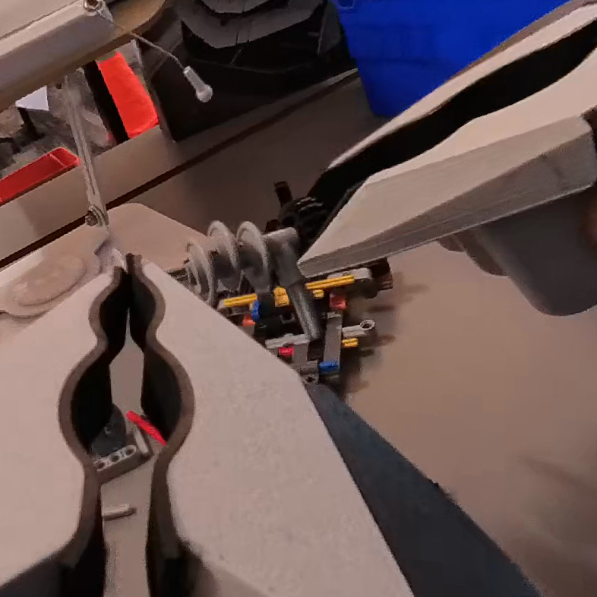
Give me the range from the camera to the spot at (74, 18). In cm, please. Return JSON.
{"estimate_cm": 35.8}

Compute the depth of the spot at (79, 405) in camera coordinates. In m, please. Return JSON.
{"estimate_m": 0.091}

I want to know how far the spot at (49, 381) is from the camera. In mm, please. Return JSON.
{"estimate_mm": 88}

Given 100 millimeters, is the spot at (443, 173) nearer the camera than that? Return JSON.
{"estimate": false}

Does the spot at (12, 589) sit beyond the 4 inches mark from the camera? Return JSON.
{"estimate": false}

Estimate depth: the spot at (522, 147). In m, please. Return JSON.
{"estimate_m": 0.147}

